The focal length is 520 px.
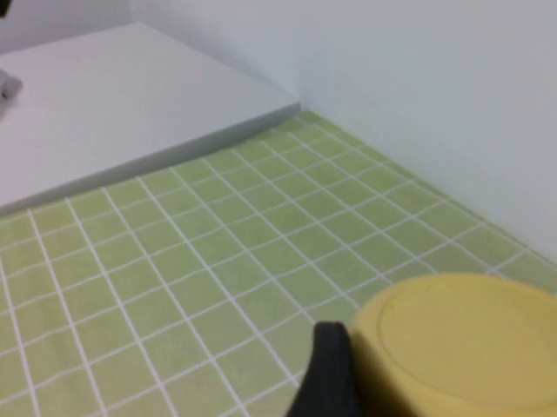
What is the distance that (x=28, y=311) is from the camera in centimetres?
45.9

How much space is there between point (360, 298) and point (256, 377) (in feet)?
0.382

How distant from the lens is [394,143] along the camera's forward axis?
24.34 inches

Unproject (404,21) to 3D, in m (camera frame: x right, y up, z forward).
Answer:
(0.134, 0.198, 0.539)

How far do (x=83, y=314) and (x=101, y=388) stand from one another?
8.7 centimetres

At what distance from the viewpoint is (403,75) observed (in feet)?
1.865

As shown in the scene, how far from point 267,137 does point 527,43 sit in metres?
0.342

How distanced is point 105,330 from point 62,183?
0.243 metres

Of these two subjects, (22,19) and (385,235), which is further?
(22,19)

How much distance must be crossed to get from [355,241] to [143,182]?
27.2 centimetres

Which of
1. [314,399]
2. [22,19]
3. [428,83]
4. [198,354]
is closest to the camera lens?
[314,399]

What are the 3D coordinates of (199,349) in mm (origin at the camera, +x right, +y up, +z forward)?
(-56, -104, 407)

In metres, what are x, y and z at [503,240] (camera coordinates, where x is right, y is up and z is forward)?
(0.216, -0.023, 0.494)

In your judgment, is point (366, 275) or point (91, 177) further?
point (91, 177)

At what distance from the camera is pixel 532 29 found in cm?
42.6

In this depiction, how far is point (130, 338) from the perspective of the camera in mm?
421

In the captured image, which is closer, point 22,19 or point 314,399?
point 314,399

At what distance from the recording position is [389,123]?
61.4 centimetres

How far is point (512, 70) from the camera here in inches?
17.89

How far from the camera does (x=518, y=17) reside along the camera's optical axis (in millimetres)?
433

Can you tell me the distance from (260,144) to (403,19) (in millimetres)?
233

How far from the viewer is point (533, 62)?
0.435m

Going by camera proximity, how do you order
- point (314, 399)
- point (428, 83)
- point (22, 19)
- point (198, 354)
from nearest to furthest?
point (314, 399) → point (198, 354) → point (428, 83) → point (22, 19)
